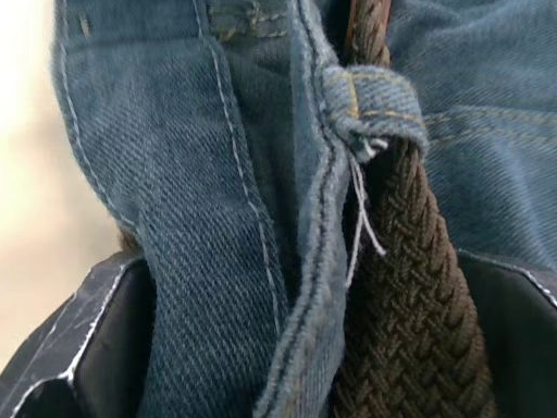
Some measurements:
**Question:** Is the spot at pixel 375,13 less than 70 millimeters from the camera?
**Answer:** nope

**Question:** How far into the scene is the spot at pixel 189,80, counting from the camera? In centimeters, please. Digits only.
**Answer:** 10.7

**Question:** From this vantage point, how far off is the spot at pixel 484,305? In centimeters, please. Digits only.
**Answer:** 7.8

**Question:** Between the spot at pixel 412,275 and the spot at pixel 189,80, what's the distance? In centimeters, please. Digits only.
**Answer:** 7.2

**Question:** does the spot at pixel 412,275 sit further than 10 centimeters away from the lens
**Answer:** nope

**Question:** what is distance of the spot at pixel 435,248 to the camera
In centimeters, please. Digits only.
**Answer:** 7.4

